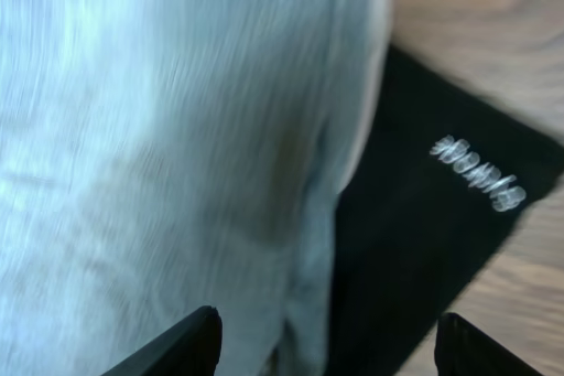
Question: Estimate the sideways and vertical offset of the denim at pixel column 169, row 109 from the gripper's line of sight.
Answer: Left: 6.2 cm, up: 4.2 cm.

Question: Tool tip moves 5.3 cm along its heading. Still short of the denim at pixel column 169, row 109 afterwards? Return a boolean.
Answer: True

